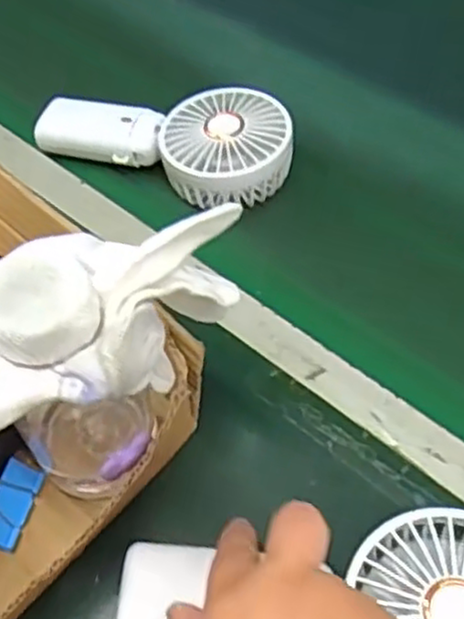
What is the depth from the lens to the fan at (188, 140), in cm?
51.3
